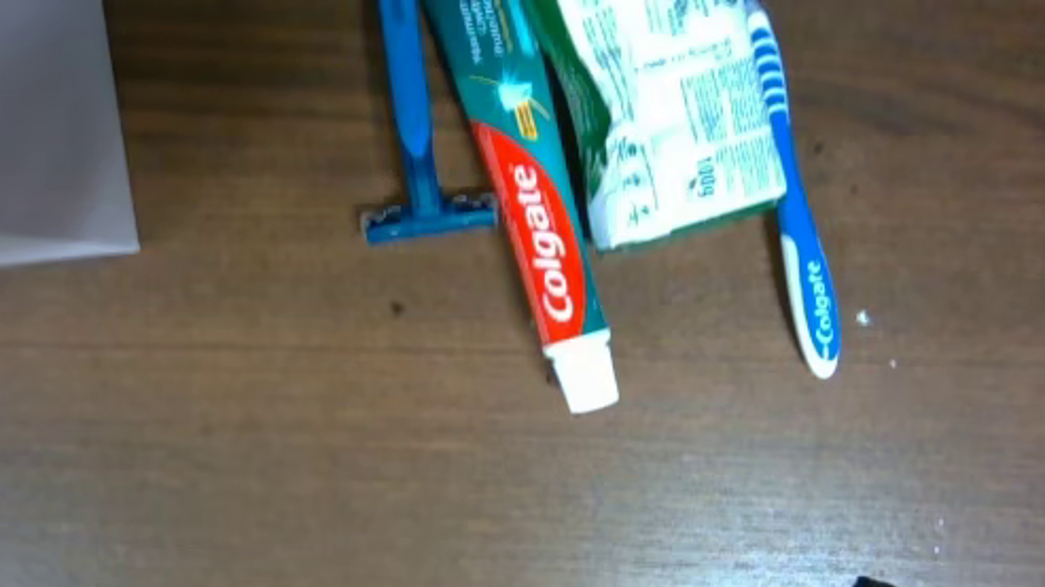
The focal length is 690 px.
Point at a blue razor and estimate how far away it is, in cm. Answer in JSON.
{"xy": [437, 215], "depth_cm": 21.2}
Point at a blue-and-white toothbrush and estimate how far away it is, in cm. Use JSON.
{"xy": [804, 257], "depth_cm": 21.3}
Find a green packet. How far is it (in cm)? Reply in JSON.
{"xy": [653, 62], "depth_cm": 18.6}
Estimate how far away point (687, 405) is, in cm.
23.0
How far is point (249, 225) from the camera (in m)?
0.224
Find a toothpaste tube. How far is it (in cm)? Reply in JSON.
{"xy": [564, 321], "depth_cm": 20.5}
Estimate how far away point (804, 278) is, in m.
0.214
